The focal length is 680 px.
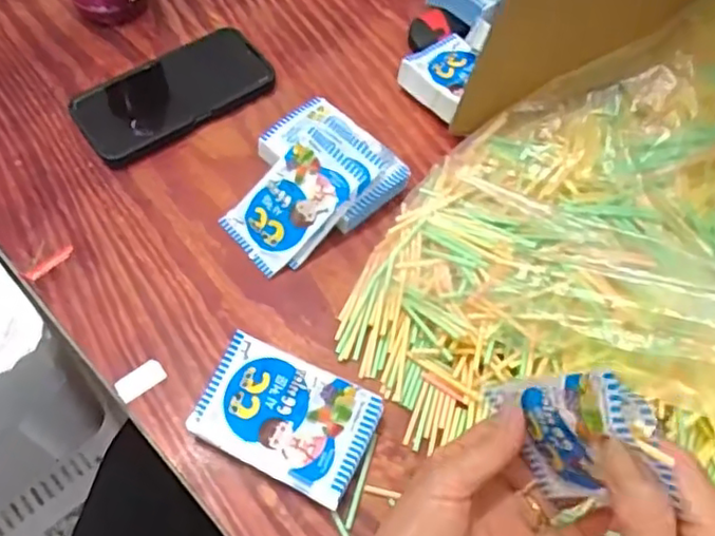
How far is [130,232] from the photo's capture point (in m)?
0.512

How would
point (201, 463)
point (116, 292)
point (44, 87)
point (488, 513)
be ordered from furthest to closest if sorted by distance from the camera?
1. point (44, 87)
2. point (116, 292)
3. point (201, 463)
4. point (488, 513)

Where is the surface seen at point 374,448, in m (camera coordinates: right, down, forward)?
(0.011, 0.119, 0.447)

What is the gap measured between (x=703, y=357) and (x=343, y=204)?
0.818 feet

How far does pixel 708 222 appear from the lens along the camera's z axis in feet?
1.538

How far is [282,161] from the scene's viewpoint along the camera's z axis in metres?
0.522

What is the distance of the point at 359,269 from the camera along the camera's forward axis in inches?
20.15

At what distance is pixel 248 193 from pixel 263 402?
17.2cm

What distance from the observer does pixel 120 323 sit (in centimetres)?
46.9

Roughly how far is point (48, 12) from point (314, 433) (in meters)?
0.478

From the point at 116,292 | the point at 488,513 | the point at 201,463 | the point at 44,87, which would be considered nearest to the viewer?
the point at 488,513

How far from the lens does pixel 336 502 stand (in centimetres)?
41.0

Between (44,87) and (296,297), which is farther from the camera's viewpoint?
(44,87)

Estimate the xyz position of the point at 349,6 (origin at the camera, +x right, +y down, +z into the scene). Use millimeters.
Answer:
(-8, -253, 655)

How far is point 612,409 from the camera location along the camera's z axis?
0.918ft

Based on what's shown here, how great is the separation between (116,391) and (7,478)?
0.202 metres

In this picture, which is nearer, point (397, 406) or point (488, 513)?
point (488, 513)

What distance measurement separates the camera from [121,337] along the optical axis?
1.523ft

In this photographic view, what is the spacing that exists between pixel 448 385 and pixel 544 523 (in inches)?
4.52

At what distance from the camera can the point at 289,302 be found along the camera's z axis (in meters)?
0.493

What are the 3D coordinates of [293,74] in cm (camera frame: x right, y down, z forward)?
(-5.8, -17.5, 60.7)

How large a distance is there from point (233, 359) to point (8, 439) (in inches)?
8.51

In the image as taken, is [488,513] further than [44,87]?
No
